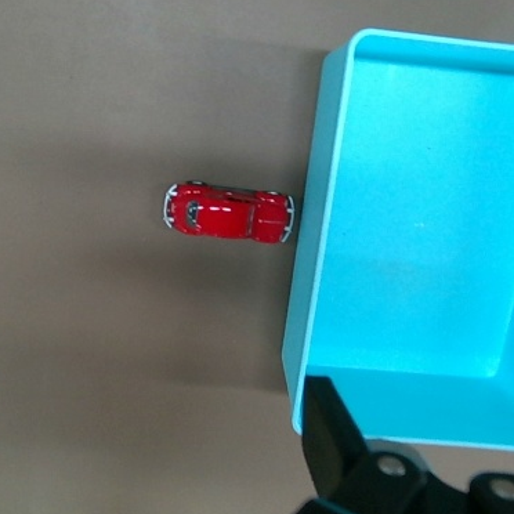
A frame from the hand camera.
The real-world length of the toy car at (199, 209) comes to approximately 11.7 centimeters.
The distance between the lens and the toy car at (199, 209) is 46.1 centimeters.
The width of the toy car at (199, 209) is 4.3 centimeters.
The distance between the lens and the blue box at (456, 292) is 51.6 centimeters.
